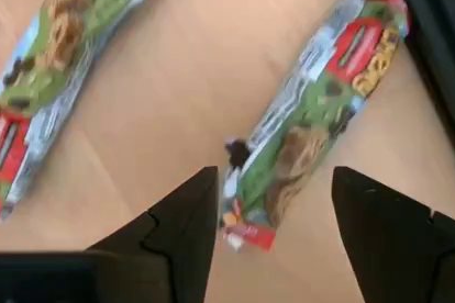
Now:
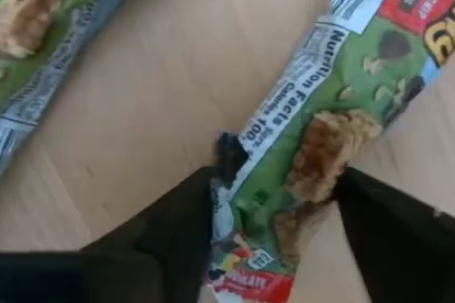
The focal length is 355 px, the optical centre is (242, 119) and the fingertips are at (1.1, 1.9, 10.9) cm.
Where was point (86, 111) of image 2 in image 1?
[103, 100]
